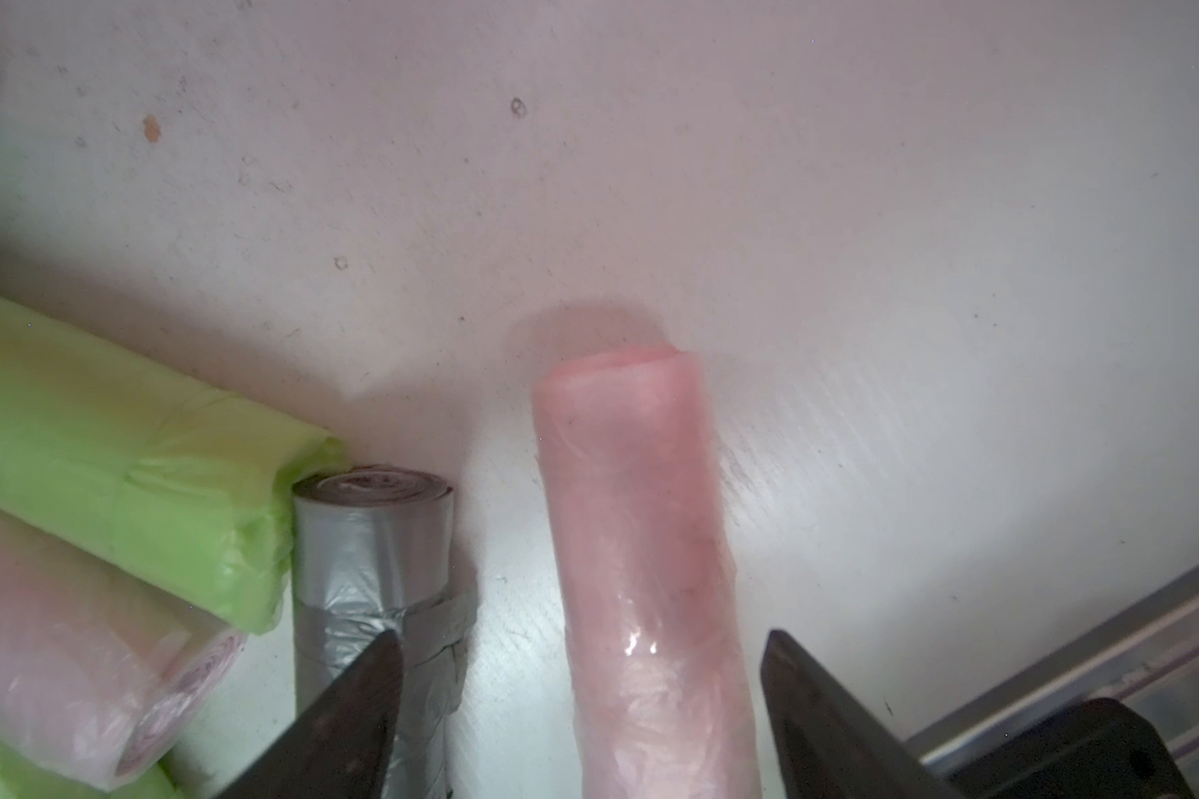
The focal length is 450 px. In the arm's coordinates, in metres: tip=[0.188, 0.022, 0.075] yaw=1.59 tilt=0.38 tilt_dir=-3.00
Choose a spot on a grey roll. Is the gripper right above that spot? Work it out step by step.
Grey roll: at (372, 514)
Where the gripper would land: (590, 579)
Error right in the image ≈ -0.063 m
Error up in the image ≈ 0.016 m
Image right, in the arm's axes = (cos(yaw), sin(yaw)) = (cos(1.59), sin(1.59)) = (-0.019, 1.000)
Image up, in the arm's axes = (-sin(yaw), cos(yaw)) = (-1.000, -0.019)
Move = error right * image right + error up * image up = -0.063 * (-0.019, 1.000) + 0.016 * (-1.000, -0.019) = (-0.015, -0.063) m
Goal = tip + move = (0.188, 0.022) + (-0.015, -0.063) = (0.173, -0.041) m
Distance to move = sqrt((-0.015)^2 + (-0.063)^2) = 0.065 m
Lined up (within 0.02 m)? 0.065 >= 0.02, so no
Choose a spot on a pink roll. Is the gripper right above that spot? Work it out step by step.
Pink roll: at (619, 408)
Where the gripper would land: (590, 579)
Error right in the image ≈ 0.007 m
Error up in the image ≈ 0.046 m
Image right, in the arm's axes = (cos(yaw), sin(yaw)) = (cos(1.59), sin(1.59)) = (-0.019, 1.000)
Image up, in the arm's axes = (-sin(yaw), cos(yaw)) = (-1.000, -0.019)
Move = error right * image right + error up * image up = 0.007 * (-0.019, 1.000) + 0.046 * (-1.000, -0.019) = (-0.046, 0.006) m
Goal = tip + move = (0.188, 0.022) + (-0.046, 0.006) = (0.142, 0.028) m
Distance to move = sqrt((-0.046)^2 + 0.006^2) = 0.046 m
Lined up (within 0.02 m)? 0.046 >= 0.02, so no
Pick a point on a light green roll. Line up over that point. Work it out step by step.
Light green roll: at (144, 464)
Where the gripper would land: (590, 579)
Error right in the image ≈ -0.122 m
Error up in the image ≈ 0.030 m
Image right, in the arm's axes = (cos(yaw), sin(yaw)) = (cos(1.59), sin(1.59)) = (-0.019, 1.000)
Image up, in the arm's axes = (-sin(yaw), cos(yaw)) = (-1.000, -0.019)
Move = error right * image right + error up * image up = -0.122 * (-0.019, 1.000) + 0.030 * (-1.000, -0.019) = (-0.028, -0.123) m
Goal = tip + move = (0.188, 0.022) + (-0.028, -0.123) = (0.160, -0.101) m
Distance to move = sqrt((-0.028)^2 + (-0.123)^2) = 0.126 m
Lined up already (within 0.02 m)? 0.126 >= 0.02, so no
